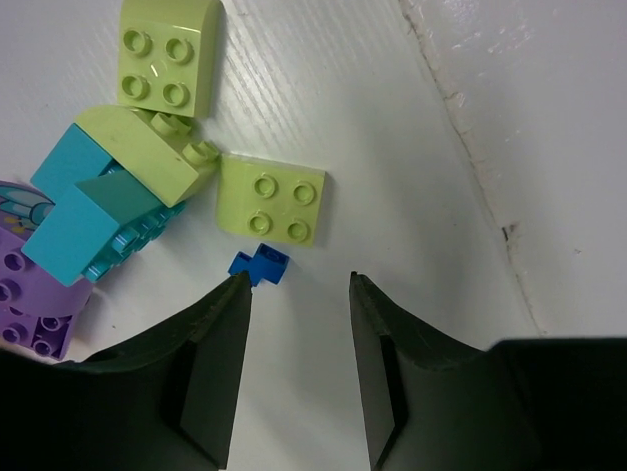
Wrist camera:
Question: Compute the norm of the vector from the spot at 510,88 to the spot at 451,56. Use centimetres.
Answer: 2.8 centimetres.

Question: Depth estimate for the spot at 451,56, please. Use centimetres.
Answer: 15.5 centimetres.

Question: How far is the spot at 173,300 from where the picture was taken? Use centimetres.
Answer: 20.1 centimetres.

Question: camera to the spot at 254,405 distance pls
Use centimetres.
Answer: 21.7 centimetres.

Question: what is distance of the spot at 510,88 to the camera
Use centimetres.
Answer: 15.7 centimetres.

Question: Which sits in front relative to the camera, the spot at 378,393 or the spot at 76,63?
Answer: The spot at 378,393.

